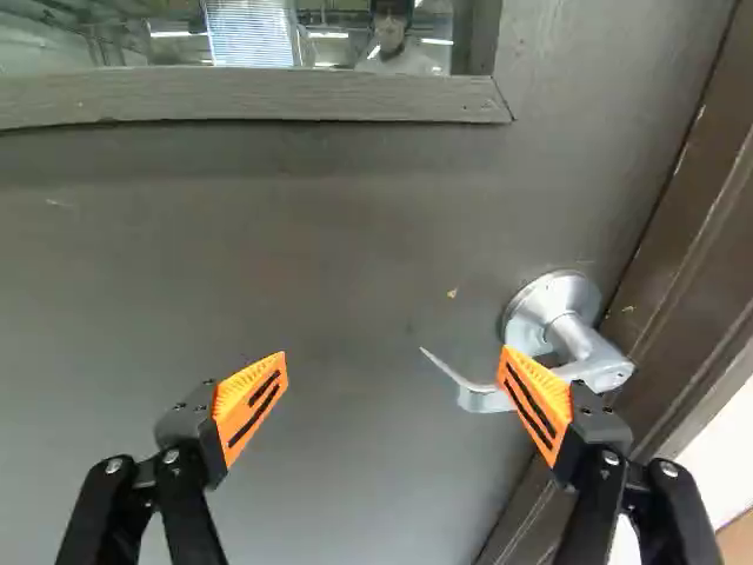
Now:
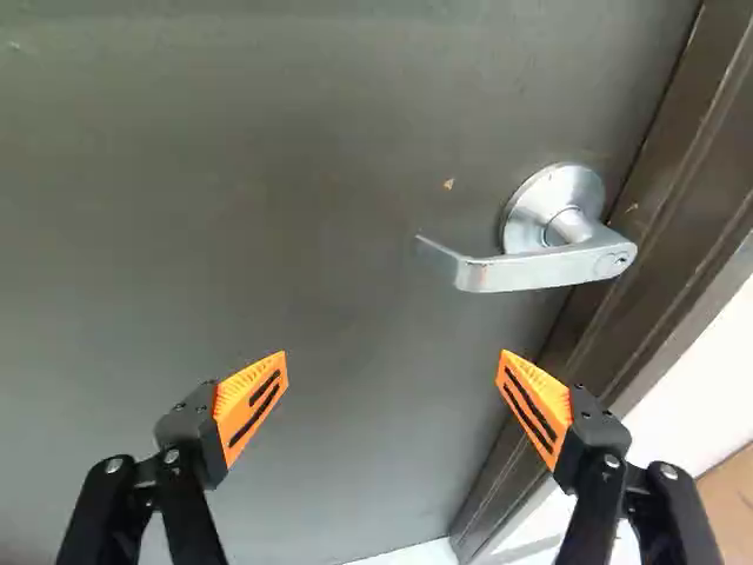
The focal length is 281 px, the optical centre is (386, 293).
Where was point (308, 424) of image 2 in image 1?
[309, 503]
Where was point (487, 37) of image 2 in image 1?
[486, 180]
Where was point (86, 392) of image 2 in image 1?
hidden
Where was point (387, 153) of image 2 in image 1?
[394, 272]
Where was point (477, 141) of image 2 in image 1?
[477, 259]
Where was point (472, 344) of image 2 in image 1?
[476, 424]
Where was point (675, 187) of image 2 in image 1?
[669, 297]
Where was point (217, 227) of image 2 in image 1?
[231, 338]
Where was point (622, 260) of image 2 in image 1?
[621, 375]
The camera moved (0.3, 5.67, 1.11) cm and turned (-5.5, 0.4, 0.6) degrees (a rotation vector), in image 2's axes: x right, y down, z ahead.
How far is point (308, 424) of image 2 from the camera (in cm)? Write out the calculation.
Same point in image 1: (309, 503)
Lens distortion: small
With the camera's turn undone = (309, 503) rotated by (5.5, -0.4, -0.6) degrees = (314, 465)
Disparity in y = 465 - 424 = 41 px
Pixels from centre = 465 - 293 = 172 px
Depth = (focal length · move down - pixels from centre · move ahead) / disparity = (281 · 5.67 - 172 · 1.11) / 41 = (1593.27 - 190.92) / 41 = 1402.35 / 41 = 34.2 cm
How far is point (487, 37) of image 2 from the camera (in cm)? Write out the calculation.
Same point in image 1: (486, 180)
Lens distortion: small
With the camera's turn undone = (486, 180) rotated by (5.5, -0.4, -0.6) degrees = (487, 147)
Disparity in y = 147 - 37 = 110 px
Pixels from centre = 147 - 293 = -146 px
Depth = (focal length · move down - pixels from centre · move ahead) / disparity = (281 · 5.67 - (-146) · 1.11) / 110 = (1593.27 - (-162.06)) / 110 = 1755.33 / 110 = 16.0 cm
